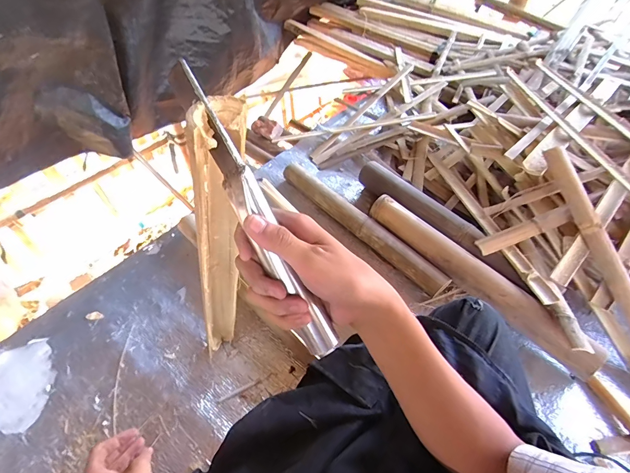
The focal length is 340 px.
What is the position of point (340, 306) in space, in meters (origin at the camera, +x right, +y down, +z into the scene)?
(0.023, 0.061, 0.301)

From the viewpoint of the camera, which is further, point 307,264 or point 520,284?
point 520,284

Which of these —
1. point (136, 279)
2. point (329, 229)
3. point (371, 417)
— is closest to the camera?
point (371, 417)

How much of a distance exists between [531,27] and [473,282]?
119.7 cm

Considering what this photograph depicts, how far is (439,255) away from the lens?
729 mm

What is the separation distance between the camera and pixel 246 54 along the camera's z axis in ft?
4.051

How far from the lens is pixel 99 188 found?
1.318 metres

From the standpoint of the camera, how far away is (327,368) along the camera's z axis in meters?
0.534

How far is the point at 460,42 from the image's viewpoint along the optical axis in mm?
1270

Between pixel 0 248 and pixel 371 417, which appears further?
pixel 0 248

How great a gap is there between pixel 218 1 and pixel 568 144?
1.026 m

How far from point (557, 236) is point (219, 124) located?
0.788 meters

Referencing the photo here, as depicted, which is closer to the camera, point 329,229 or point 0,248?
point 329,229

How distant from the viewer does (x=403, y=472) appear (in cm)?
36.2

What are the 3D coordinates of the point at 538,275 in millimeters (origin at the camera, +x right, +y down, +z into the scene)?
(432, 75, 651)

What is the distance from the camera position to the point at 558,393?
23.74 inches

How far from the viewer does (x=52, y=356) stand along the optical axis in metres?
0.643

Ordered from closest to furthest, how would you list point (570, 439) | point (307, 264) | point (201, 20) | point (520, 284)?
point (307, 264) → point (570, 439) → point (520, 284) → point (201, 20)

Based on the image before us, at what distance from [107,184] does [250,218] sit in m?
1.296

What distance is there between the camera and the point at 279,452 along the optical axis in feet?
1.503

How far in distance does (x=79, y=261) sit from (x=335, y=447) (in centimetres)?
132.2

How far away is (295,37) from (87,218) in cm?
116.0

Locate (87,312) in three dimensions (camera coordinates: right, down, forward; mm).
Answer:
(-454, 151, 701)
